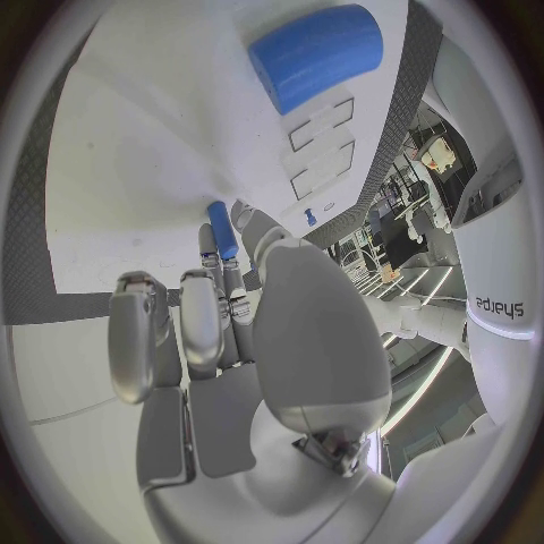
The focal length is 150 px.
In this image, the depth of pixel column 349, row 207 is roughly 32 centimeters.
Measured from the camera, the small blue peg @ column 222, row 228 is 12 centimeters away.
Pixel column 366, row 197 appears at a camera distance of 31 centimeters.
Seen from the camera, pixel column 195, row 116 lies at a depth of 6 centimeters.
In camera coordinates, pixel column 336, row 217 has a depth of 34 centimeters.
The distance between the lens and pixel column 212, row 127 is 7 centimeters.
